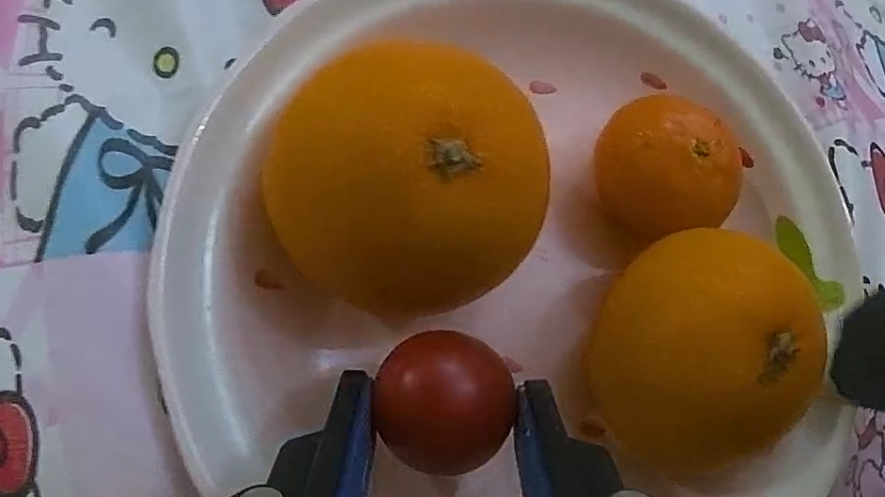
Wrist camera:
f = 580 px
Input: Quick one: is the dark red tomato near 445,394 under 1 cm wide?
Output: No
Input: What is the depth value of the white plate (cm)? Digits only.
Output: 12.7
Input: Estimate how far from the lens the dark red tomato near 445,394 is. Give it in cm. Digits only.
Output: 10.9
